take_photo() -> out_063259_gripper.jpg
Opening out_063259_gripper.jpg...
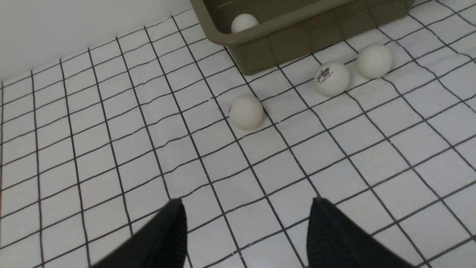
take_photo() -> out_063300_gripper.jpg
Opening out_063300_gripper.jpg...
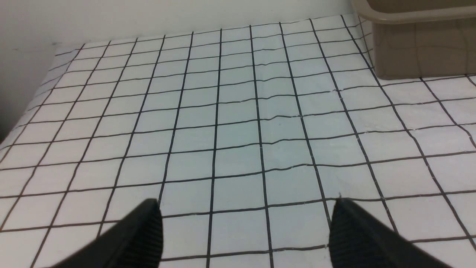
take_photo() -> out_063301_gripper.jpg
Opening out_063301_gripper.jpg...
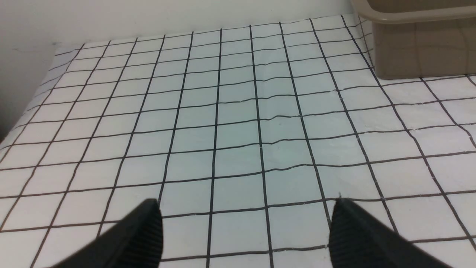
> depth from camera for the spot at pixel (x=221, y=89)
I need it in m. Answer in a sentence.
The depth of the spot at pixel (x=221, y=89) is 0.419 m.
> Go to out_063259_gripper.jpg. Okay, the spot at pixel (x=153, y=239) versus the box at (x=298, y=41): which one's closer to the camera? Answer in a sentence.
Of the two, the spot at pixel (x=153, y=239) and the box at (x=298, y=41), the one nearest the camera is the spot at pixel (x=153, y=239).
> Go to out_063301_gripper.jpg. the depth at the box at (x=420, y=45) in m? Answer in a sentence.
Looking through the camera, the box at (x=420, y=45) is about 0.349 m away.
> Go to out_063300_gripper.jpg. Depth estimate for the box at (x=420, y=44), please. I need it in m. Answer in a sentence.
From where the picture was taken, the box at (x=420, y=44) is about 0.349 m away.
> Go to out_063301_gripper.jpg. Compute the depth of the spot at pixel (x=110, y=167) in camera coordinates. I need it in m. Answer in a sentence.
From where the picture was taken, the spot at pixel (x=110, y=167) is about 0.340 m away.
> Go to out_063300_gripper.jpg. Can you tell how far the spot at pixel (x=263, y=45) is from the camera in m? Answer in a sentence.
The z-distance from the camera to the spot at pixel (x=263, y=45) is 0.493 m.
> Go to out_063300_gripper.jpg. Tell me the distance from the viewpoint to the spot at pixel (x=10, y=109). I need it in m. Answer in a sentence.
In camera coordinates, the spot at pixel (x=10, y=109) has a depth of 0.660 m.
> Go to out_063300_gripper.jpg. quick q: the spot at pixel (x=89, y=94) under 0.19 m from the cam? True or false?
False.
